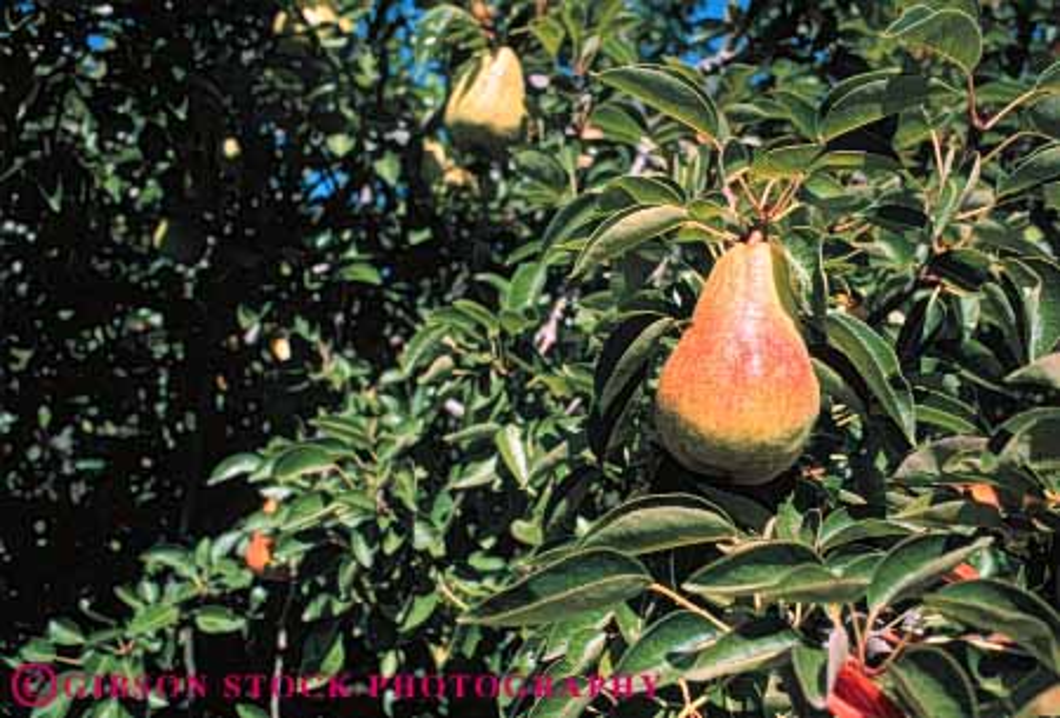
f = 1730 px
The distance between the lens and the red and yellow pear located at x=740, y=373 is 74.9cm.
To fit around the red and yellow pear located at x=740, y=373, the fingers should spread 6.7cm.
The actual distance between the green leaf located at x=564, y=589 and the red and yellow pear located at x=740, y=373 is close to 13.7cm.
